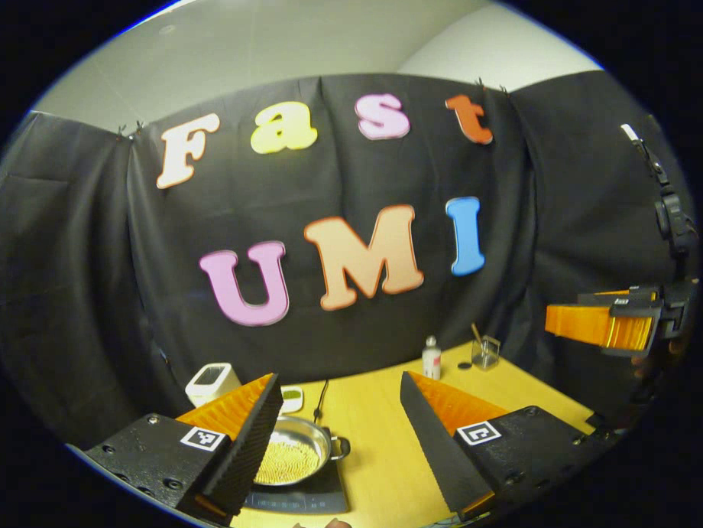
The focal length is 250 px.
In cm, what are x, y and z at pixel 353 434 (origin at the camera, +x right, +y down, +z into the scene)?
(1.4, 52.5, 51.5)

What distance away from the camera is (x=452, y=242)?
2.651ft

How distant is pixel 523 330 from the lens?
0.877 meters

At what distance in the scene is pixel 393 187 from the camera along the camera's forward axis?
0.751 meters

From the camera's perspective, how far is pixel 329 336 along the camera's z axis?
31.29 inches

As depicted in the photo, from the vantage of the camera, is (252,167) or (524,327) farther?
(524,327)

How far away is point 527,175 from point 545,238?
309 mm

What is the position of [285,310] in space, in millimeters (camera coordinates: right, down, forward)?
(-215, 172, 765)

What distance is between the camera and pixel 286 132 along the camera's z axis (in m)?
0.697

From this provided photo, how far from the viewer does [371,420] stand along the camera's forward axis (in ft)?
1.859

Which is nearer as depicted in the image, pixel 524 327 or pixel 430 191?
pixel 430 191

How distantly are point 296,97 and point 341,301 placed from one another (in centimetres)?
85.5

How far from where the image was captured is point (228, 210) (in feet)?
2.315

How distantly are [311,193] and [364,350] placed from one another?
0.632m

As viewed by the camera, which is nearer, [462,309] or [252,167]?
[252,167]

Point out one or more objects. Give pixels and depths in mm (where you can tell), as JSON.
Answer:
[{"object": "pot", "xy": [299, 459]}, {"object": "induction cooktop", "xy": [305, 499]}, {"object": "yellow table", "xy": [375, 447], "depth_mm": 451}]

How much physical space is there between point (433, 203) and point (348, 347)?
24.85 inches

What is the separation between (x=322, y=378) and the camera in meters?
0.812
